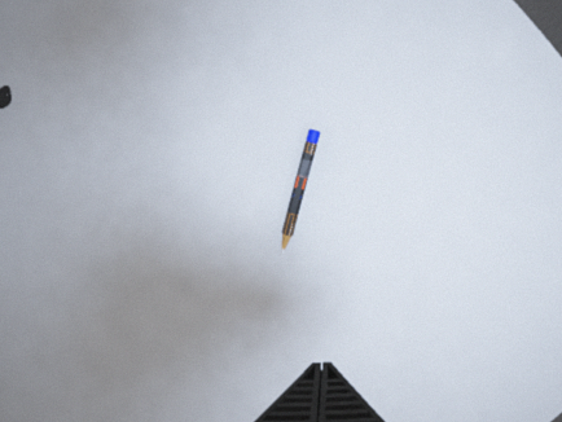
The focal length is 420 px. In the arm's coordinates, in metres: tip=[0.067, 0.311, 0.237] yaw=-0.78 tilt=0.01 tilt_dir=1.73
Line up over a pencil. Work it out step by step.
Pencil: at (299, 185)
Where the gripper would land: (331, 254)
Error right in the image ≈ -0.023 m
Error up in the image ≈ 0.062 m
Image right, in the arm's axes = (cos(yaw), sin(yaw)) = (cos(-0.78), sin(-0.78)) = (0.711, -0.703)
Image up, in the arm's axes = (-sin(yaw), cos(yaw)) = (0.703, 0.711)
Move = error right × image right + error up × image up = -0.023 × (0.711, -0.703) + 0.062 × (0.703, 0.711) = (0.027, 0.060) m
Target = tip + move = (0.067, 0.311) + (0.027, 0.060) = (0.094, 0.371) m
Distance to move = √(0.027² + 0.060²) = 0.066 m
Lined up already (within 0.02 m)? 0.066 ≥ 0.02, so no
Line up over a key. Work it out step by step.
Key: at (0, 99)
Where the gripper would land: (331, 254)
Error right in the image ≈ -0.344 m
Error up in the image ≈ 0.181 m
Image right, in the arm's axes = (cos(yaw), sin(yaw)) = (cos(-0.78), sin(-0.78)) = (0.711, -0.703)
Image up, in the arm's axes = (-sin(yaw), cos(yaw)) = (0.703, 0.711)
Move = error right × image right + error up × image up = -0.344 × (0.711, -0.703) + 0.181 × (0.703, 0.711) = (-0.117, 0.371) m
Target = tip + move = (0.067, 0.311) + (-0.117, 0.371) = (-0.050, 0.682) m
Distance to move = √((-0.117)² + 0.371²) = 0.389 m
Lined up already (within 0.02 m)? 0.389 ≥ 0.02, so no
